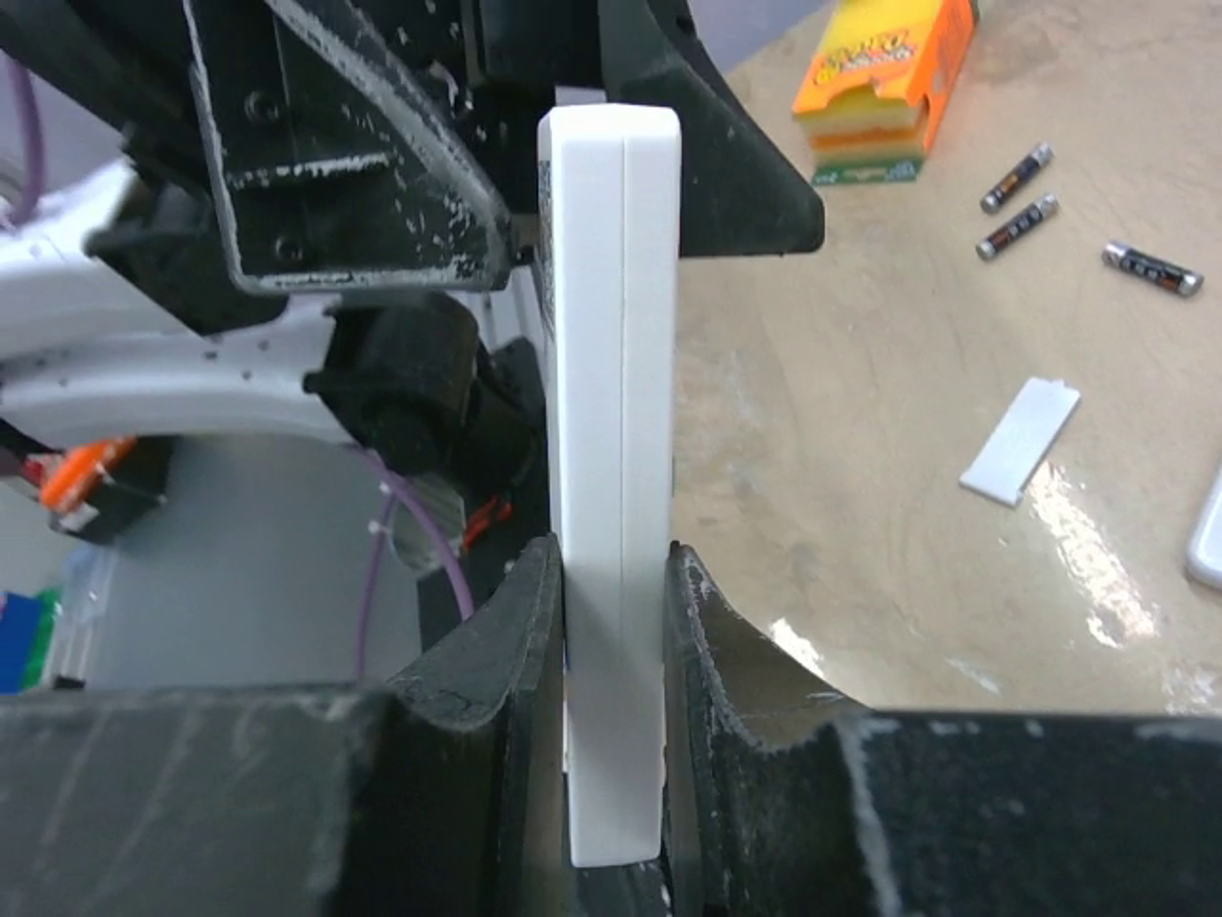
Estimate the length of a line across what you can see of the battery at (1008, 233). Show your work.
Actual span ≈ 4.5 cm
Edges: (979, 255), (1056, 199)
Apparent span = √((1056 - 979)² + (255 - 199)²) = 95 px
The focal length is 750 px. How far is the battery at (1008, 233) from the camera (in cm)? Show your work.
Distance from the camera = focal length × actual span / apparent span = 750 × 4.5 / 95 = 35.5 cm
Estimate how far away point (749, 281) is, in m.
0.469
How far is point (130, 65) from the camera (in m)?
0.220
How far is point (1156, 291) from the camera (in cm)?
33.8
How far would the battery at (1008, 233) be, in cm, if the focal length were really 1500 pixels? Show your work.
Distance from the camera = focal length × actual span / apparent span = 1500 × 4.5 / 95 = 71.1 cm
